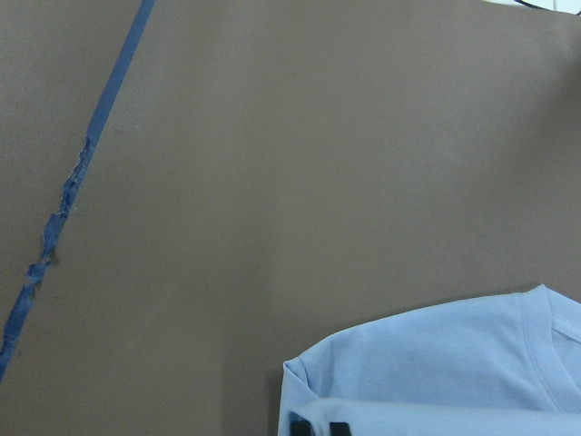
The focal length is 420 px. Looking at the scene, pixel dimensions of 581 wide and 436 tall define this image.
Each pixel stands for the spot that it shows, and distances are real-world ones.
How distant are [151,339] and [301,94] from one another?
0.637 ft

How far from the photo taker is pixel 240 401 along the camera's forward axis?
0.234 m

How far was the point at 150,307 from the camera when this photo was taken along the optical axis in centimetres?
24.7

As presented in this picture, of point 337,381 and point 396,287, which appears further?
point 396,287

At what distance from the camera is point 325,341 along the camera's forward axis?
0.244m

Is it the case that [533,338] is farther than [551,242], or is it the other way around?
[551,242]

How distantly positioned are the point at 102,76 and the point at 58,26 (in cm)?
5.8

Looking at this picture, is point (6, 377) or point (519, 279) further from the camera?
point (519, 279)

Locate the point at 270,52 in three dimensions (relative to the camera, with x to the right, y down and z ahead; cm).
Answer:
(-1.5, -12.7, 32.0)

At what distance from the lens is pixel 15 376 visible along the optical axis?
0.228 meters

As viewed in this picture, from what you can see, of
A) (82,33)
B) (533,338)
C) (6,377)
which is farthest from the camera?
(82,33)

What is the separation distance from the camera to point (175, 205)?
0.886 feet

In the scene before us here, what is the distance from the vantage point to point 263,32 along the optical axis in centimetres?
32.6

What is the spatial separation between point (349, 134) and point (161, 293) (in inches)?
6.54

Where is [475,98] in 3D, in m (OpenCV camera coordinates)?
(0.140, -0.093, 0.322)

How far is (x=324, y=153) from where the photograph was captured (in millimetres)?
293

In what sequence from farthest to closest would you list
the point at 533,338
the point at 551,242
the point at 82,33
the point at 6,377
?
the point at 82,33
the point at 551,242
the point at 533,338
the point at 6,377

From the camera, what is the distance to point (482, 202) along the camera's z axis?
29.1 cm

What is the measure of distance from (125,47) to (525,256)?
31.6 cm

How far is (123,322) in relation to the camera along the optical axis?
0.796 feet

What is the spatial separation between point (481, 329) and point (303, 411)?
0.440 feet

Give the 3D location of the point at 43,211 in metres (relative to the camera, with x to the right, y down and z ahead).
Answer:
(-0.154, -0.006, 0.261)

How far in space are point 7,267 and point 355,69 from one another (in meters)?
0.269
